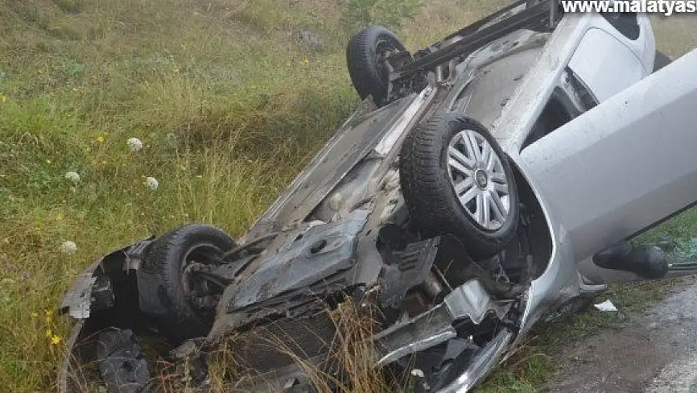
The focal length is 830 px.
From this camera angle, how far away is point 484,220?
156 inches

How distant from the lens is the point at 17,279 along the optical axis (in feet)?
15.1

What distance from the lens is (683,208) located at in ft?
13.8

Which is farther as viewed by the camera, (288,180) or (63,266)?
(288,180)

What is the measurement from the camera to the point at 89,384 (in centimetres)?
407

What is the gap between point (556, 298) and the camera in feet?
13.7

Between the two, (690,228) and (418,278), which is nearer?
(418,278)

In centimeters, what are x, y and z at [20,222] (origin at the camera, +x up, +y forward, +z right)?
(-16, 513, -199)

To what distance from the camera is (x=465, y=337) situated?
3892mm

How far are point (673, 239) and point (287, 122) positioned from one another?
3.32 metres

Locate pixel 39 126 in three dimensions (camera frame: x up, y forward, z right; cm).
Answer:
(49, 599, -218)

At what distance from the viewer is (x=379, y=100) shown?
251 inches

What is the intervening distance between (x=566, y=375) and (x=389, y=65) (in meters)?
3.18

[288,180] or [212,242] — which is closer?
[212,242]

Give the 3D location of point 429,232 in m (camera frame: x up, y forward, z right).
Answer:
(-0.17, 3.90, 0.38)

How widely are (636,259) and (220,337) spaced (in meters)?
2.19

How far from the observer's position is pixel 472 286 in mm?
3833

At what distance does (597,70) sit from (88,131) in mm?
3641

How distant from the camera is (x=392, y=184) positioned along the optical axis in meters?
4.52

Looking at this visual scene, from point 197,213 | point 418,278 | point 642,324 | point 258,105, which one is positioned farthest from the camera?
point 258,105

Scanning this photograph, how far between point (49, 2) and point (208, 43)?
5.54ft

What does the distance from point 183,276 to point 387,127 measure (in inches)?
65.1

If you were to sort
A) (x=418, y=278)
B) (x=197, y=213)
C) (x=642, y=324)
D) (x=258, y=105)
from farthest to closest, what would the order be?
(x=258, y=105) → (x=197, y=213) → (x=642, y=324) → (x=418, y=278)
